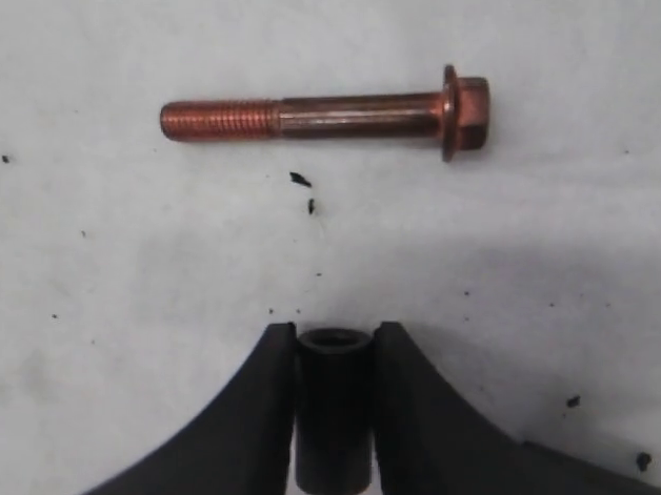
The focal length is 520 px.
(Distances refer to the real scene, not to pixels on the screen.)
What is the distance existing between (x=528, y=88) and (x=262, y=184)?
0.065 m

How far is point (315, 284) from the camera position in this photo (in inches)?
4.94

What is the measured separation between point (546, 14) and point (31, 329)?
0.146 meters

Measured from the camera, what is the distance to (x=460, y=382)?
12.4cm

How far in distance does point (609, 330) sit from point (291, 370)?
0.245 feet

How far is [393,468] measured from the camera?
9.6 centimetres

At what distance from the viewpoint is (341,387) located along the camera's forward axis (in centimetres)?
10.5

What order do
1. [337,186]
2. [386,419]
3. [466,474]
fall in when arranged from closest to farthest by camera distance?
[466,474]
[386,419]
[337,186]

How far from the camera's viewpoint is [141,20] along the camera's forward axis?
0.404ft

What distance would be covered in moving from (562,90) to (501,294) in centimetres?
4.8

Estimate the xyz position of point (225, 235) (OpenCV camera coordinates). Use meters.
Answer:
(-0.026, -0.003, 0.127)

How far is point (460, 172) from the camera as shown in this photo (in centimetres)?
11.9

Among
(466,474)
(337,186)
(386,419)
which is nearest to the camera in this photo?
(466,474)

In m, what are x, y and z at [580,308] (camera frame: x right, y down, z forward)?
(0.057, 0.014, 0.119)

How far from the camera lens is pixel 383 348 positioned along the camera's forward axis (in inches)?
4.09

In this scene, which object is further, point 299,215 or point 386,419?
point 299,215

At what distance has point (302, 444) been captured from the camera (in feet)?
0.361

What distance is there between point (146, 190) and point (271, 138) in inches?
1.39

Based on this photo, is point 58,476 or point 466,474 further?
point 58,476

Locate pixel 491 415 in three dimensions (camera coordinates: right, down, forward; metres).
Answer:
(0.038, 0.040, 0.124)

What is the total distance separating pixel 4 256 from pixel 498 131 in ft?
0.412

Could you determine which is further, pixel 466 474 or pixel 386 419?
pixel 386 419

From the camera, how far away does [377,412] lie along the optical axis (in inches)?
4.38
